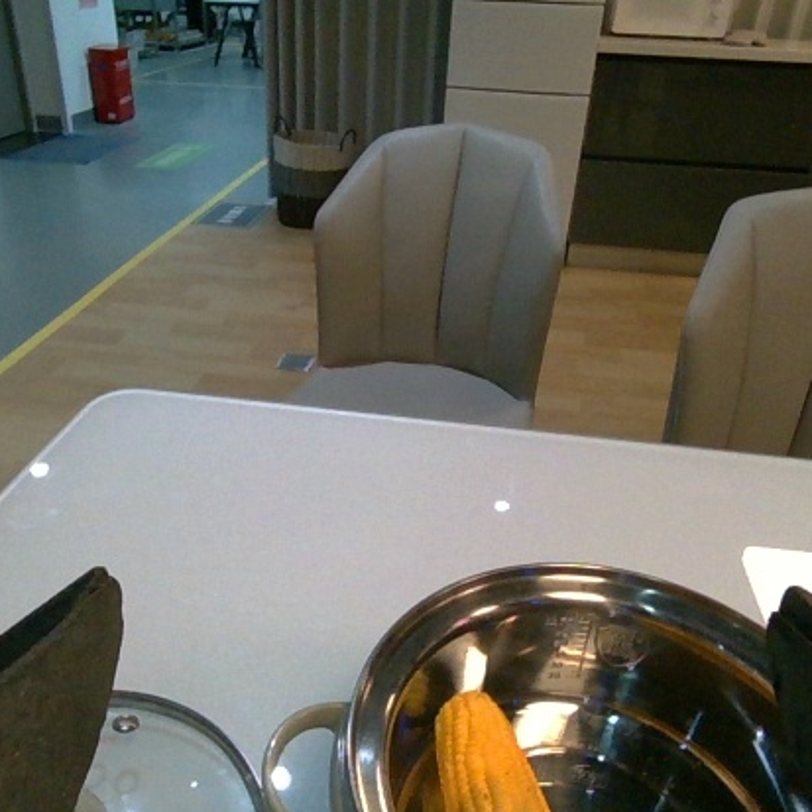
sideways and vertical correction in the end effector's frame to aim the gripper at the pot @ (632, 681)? Right: 131mm / down: 250mm.
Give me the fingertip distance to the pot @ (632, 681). Roughly 356mm.
